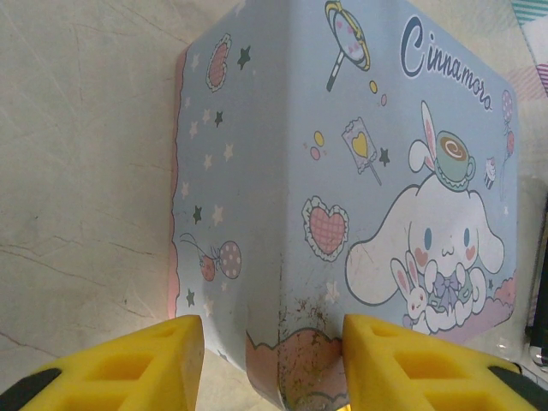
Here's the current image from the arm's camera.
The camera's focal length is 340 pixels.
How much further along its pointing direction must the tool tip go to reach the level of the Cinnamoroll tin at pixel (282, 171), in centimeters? 1.1 cm.
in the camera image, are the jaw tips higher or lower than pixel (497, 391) Higher.
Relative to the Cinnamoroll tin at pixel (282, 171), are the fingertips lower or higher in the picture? Lower.
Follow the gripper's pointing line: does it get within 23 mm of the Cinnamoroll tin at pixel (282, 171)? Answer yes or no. No.
